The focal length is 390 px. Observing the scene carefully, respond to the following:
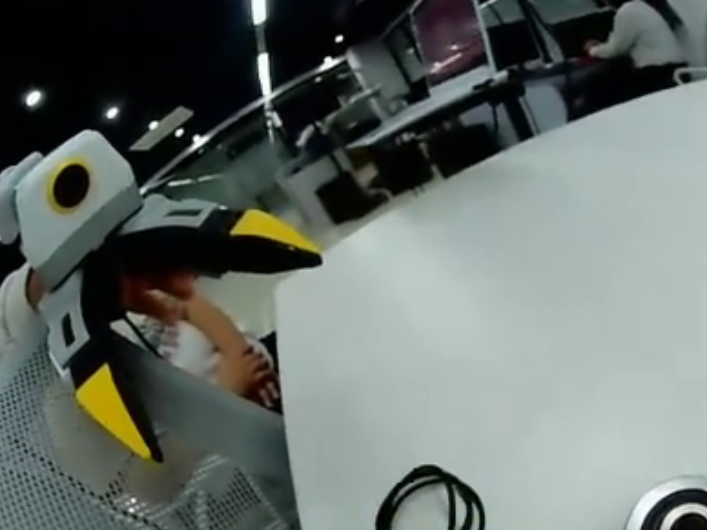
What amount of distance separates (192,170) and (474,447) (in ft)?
17.33

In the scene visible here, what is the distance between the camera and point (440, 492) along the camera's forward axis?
5.39 inches

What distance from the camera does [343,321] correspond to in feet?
1.05

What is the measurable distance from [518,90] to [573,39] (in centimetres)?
291.4

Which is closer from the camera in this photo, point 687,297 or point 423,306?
point 687,297

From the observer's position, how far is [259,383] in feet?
2.24

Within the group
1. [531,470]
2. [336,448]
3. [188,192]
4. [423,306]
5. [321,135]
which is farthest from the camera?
[188,192]

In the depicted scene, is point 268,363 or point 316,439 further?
point 268,363

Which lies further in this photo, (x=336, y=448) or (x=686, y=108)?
(x=686, y=108)

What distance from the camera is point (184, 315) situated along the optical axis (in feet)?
2.55

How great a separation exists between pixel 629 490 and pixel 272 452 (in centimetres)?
22.3

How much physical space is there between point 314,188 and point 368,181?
52.7cm

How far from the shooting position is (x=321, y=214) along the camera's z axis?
3803mm

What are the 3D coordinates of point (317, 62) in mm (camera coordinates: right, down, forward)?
(-598, -2635, 4537)

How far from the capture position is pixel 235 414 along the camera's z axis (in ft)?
0.80

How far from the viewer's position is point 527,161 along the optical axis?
45.6 centimetres

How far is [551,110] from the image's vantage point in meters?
1.75

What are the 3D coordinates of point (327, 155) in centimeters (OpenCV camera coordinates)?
(-28.7, -104.9, 361.4)

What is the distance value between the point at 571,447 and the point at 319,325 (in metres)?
0.25

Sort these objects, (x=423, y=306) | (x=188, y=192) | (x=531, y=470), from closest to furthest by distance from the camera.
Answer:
1. (x=531, y=470)
2. (x=423, y=306)
3. (x=188, y=192)

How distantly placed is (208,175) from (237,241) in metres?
5.11

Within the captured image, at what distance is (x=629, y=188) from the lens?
27.1cm

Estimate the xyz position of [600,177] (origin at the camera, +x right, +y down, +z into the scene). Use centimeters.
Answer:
(23.1, -9.8, 31.7)
